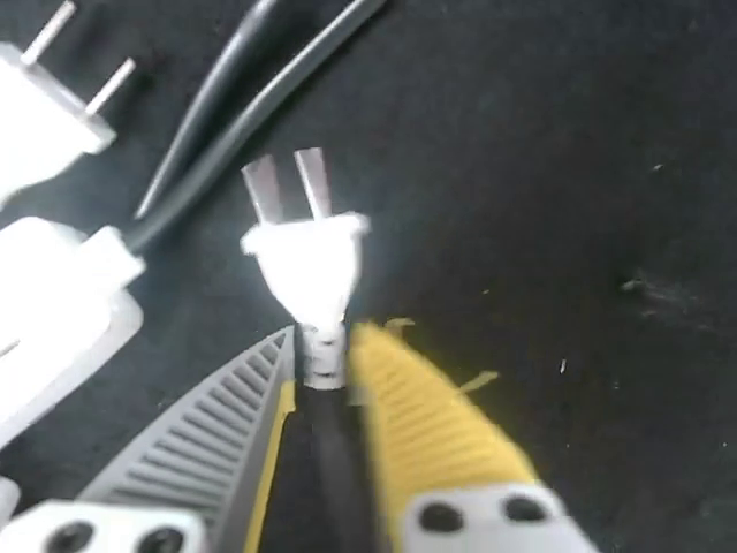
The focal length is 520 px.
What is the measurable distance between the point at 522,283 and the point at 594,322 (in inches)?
0.91

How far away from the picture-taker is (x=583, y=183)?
0.405 ft

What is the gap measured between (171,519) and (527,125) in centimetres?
10.3

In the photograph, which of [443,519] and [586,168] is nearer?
[443,519]

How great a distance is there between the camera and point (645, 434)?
0.147 metres

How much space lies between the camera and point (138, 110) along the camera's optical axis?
10.7 cm

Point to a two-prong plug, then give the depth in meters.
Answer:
(305, 252), 0.116 meters

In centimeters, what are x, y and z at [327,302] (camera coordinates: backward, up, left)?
(-11.9, -0.7, 0.6)

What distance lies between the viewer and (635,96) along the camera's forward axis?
4.68 inches

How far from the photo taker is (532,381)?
137mm

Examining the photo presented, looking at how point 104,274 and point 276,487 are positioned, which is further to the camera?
point 276,487

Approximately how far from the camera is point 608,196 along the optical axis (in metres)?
0.125

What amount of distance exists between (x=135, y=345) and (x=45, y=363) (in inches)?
0.89

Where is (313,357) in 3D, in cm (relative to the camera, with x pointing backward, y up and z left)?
(-12.3, -2.1, 1.0)

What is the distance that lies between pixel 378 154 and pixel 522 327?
57 millimetres

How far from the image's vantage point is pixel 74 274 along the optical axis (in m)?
0.099

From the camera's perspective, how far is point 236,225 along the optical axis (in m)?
0.117

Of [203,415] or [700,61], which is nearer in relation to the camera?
[203,415]
